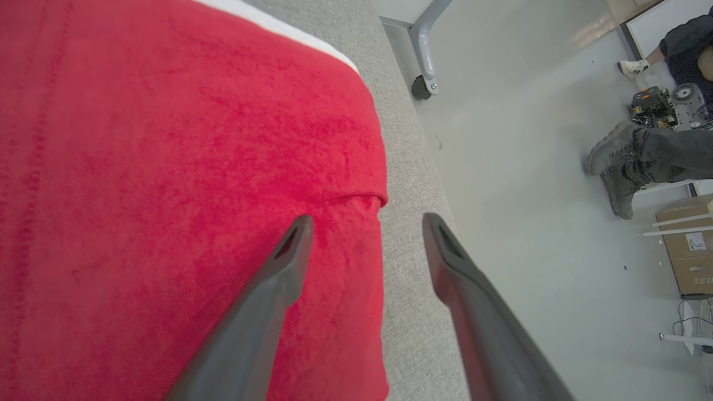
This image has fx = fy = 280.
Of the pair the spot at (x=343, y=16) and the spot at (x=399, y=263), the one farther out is the spot at (x=343, y=16).
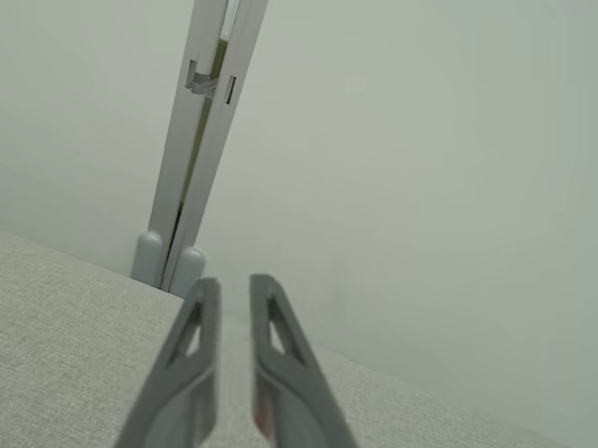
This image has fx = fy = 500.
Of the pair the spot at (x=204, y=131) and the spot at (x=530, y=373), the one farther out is the spot at (x=530, y=373).
